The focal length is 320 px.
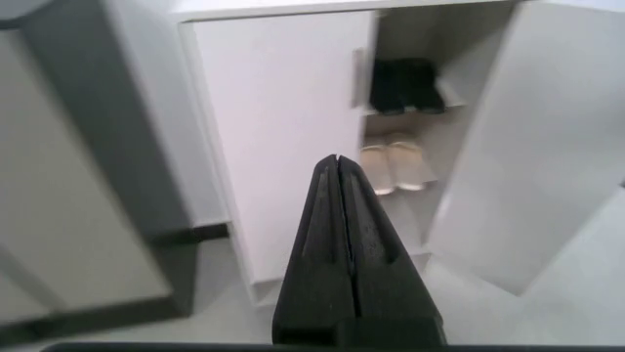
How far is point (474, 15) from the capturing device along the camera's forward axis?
56.6 centimetres

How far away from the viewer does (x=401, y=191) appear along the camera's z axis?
38.20 inches

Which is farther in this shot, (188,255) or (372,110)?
(188,255)

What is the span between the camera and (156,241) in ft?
2.274

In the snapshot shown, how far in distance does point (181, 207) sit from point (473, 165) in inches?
29.34

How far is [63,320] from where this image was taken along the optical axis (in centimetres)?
80.5

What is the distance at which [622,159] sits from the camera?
49.0 cm

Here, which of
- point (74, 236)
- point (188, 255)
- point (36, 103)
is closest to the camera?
point (36, 103)

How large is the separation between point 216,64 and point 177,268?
22.47 inches

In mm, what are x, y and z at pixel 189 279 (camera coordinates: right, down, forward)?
(-338, 274, 883)

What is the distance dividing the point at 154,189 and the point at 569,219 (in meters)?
0.845

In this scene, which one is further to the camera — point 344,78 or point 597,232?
point 597,232

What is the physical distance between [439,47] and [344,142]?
0.344 metres

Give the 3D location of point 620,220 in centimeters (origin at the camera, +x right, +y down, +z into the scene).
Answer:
(106.3, 13.7, 108.7)

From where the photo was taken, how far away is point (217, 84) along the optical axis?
439mm

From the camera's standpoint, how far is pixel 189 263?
2.955 feet

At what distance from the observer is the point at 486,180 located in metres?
0.633

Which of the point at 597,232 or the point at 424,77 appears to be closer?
the point at 424,77

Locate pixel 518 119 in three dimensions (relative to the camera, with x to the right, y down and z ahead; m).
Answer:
(0.354, -0.104, 0.543)

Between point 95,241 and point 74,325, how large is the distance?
38.7 centimetres

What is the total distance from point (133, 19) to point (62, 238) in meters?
0.428

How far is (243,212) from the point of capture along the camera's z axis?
0.616m

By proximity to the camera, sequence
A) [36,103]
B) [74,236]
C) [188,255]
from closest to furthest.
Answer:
1. [36,103]
2. [74,236]
3. [188,255]
